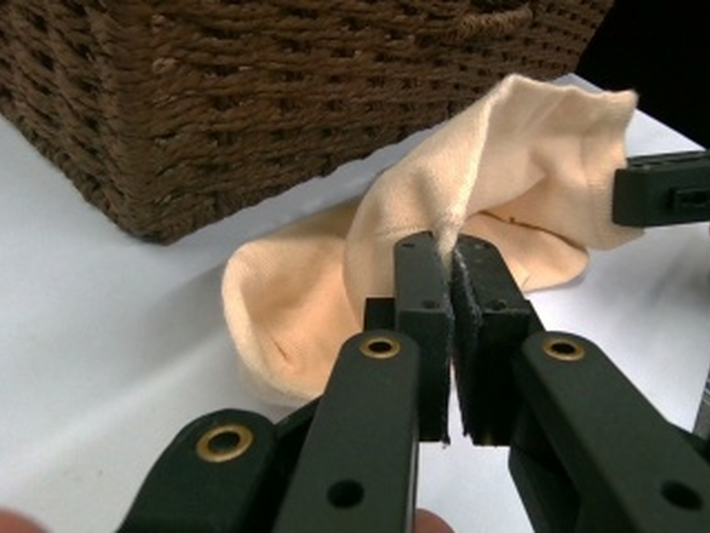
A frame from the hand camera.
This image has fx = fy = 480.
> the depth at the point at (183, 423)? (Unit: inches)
5.1
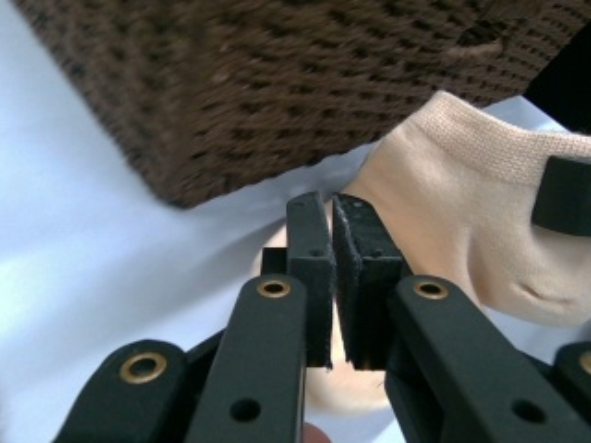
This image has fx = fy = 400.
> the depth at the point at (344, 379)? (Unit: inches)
4.6
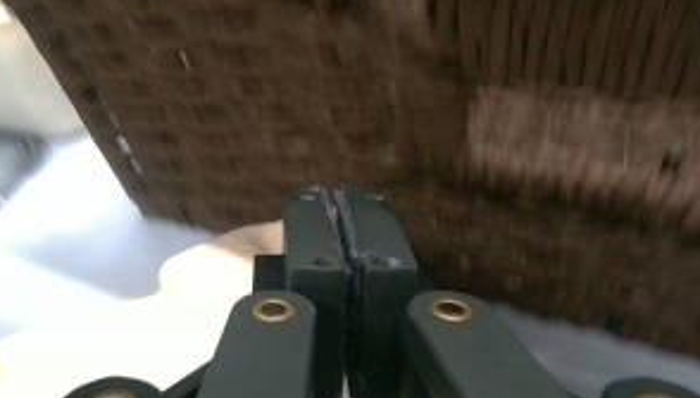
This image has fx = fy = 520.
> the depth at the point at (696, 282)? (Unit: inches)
5.3
